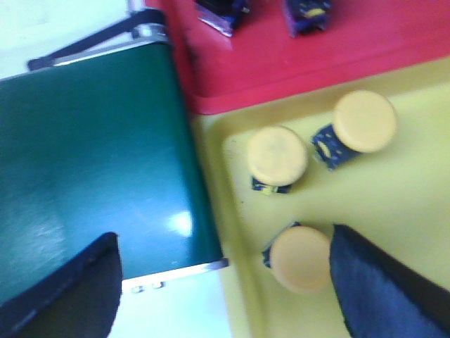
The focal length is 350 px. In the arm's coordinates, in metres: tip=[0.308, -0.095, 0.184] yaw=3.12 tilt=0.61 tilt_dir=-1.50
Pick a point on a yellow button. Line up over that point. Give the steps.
Yellow button: at (364, 120)
Going straight down, the gripper lands at: (244, 252)
Error right in the image ≈ 0.078 m
Error up in the image ≈ 0.079 m
Image right, in the arm's axes = (cos(yaw), sin(yaw)) = (cos(3.12), sin(3.12)) = (-1.000, 0.022)
Image up, in the arm's axes = (-sin(yaw), cos(yaw)) = (-0.022, -1.000)
Move = error right · image right + error up · image up = 0.078 · (-1.000, 0.022) + 0.079 · (-0.022, -1.000) = (-0.080, -0.077) m
Goal = tip + move = (0.308, -0.095) + (-0.080, -0.077) = (0.228, -0.172) m
Length of the move = √((-0.080)² + (-0.077)²) = 0.111 m
Already lined up (within 0.02 m)? 0.111 ≥ 0.02, so no
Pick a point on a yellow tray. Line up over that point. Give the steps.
Yellow tray: at (389, 193)
Going straight down, the gripper lands at: (244, 252)
Error right in the image ≈ 0.118 m
Error up in the image ≈ 0.045 m
Image right, in the arm's axes = (cos(yaw), sin(yaw)) = (cos(3.12), sin(3.12)) = (-1.000, 0.022)
Image up, in the arm's axes = (-sin(yaw), cos(yaw)) = (-0.022, -1.000)
Move = error right · image right + error up · image up = 0.118 · (-1.000, 0.022) + 0.045 · (-0.022, -1.000) = (-0.119, -0.042) m
Goal = tip + move = (0.308, -0.095) + (-0.119, -0.042) = (0.189, -0.137) m
Length of the move = √((-0.119)² + (-0.042)²) = 0.126 m
Already lined up (within 0.02 m)? 0.126 ≥ 0.02, so no
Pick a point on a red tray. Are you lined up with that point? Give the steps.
Red tray: at (374, 36)
Going straight down, the gripper lands at: (244, 252)
Error right in the image ≈ 0.117 m
Error up in the image ≈ 0.179 m
Image right, in the arm's axes = (cos(yaw), sin(yaw)) = (cos(3.12), sin(3.12)) = (-1.000, 0.022)
Image up, in the arm's axes = (-sin(yaw), cos(yaw)) = (-0.022, -1.000)
Move = error right · image right + error up · image up = 0.117 · (-1.000, 0.022) + 0.179 · (-0.022, -1.000) = (-0.121, -0.176) m
Goal = tip + move = (0.308, -0.095) + (-0.121, -0.176) = (0.187, -0.271) m
Length of the move = √((-0.121)² + (-0.176)²) = 0.214 m
Lined up (within 0.02 m)? 0.214 ≥ 0.02, so no
